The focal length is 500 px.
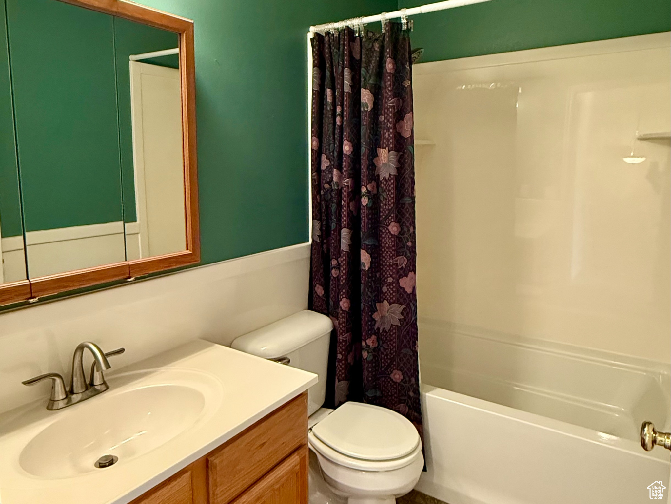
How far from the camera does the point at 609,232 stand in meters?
2.36

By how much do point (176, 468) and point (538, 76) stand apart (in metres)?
2.31

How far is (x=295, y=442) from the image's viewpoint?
148 cm

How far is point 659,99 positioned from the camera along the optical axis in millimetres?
2193

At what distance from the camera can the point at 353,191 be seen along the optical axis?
2074 mm

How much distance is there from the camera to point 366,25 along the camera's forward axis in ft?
7.93

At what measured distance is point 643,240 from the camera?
2301 mm

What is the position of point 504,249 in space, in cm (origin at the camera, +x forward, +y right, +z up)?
(264, 89, 1)

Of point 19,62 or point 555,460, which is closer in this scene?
point 19,62

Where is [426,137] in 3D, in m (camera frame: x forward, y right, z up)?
(2.77, 0.51, 0.63)

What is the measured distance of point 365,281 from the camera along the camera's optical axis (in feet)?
6.74

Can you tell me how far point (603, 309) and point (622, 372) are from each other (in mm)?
306

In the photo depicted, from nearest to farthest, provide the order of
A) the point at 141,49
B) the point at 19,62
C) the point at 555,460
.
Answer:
the point at 19,62, the point at 141,49, the point at 555,460

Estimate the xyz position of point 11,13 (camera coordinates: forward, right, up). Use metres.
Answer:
(1.21, -0.78, 0.58)

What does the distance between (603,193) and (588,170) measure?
0.43 ft

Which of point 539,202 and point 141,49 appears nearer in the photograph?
point 141,49

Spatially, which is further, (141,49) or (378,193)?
(378,193)

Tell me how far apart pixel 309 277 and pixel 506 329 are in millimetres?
1164

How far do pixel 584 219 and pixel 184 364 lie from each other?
1949 millimetres

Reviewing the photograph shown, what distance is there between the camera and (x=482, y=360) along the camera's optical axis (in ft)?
9.02

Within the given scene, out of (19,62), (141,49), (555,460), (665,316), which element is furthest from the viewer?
(665,316)

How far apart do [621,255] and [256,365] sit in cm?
181

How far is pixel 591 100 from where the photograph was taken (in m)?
2.33
